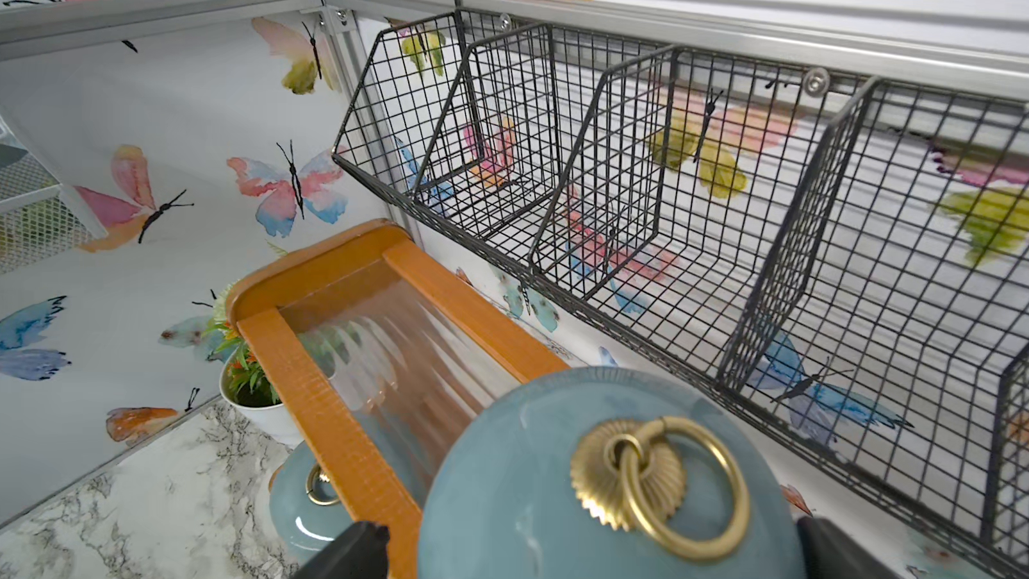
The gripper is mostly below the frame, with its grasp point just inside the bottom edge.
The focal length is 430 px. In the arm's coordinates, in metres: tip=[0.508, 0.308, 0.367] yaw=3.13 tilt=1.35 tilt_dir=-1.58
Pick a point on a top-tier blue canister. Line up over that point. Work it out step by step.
Top-tier blue canister: at (611, 539)
Where the gripper would land: (580, 548)
Error right in the image ≈ 0.005 m
Error up in the image ≈ -0.009 m (measured parallel to the ground, though from here the point appears above the landing spot)
Image right, in the arm's axes = (cos(yaw), sin(yaw)) = (cos(3.13), sin(3.13)) = (-1.000, 0.012)
Image up, in the arm's axes = (-sin(yaw), cos(yaw)) = (-0.012, -1.000)
Move = error right · image right + error up · image up = 0.005 · (-1.000, 0.012) + (-0.009) · (-0.012, -1.000) = (-0.005, 0.009) m
Target = tip + move = (0.508, 0.308) + (-0.005, 0.009) = (0.503, 0.317) m
Length of the move = √((-0.005)² + 0.009²) = 0.010 m
Lined up before the move (within 0.02 m)? 0.010 < 0.02, so yes
